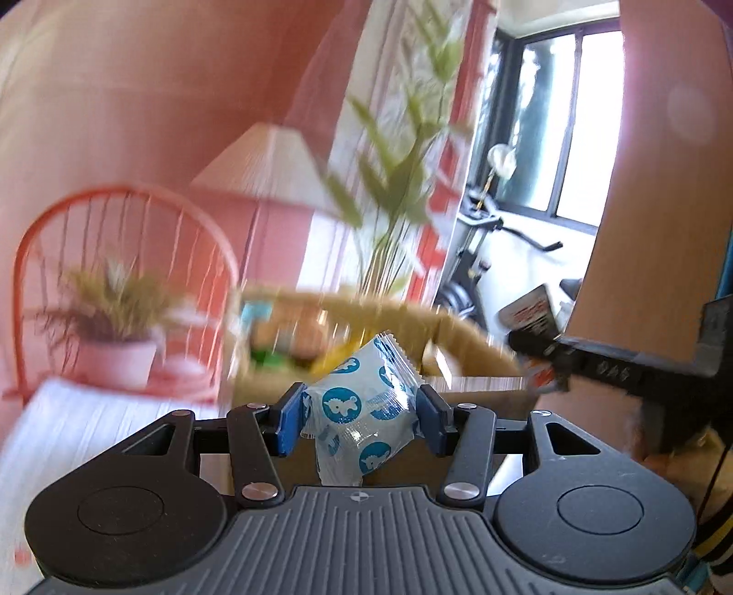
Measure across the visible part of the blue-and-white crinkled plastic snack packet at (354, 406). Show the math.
Real size ~ 4.4 cm
Opposite edges: (330, 373), (392, 456)
Apparent size = sqrt((392 - 330)**2 + (456 - 373)**2) = 104 px
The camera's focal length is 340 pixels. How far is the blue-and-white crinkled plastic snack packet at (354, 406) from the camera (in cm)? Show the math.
Depth = focal length * real size / apparent size = 340 * 4.4 / 104 = 14.4 cm
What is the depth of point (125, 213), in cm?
39.5
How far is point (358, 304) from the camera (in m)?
0.429
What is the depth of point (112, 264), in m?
0.409
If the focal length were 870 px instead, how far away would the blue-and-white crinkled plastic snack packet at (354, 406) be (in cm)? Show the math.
Depth = focal length * real size / apparent size = 870 * 4.4 / 104 = 36.8 cm
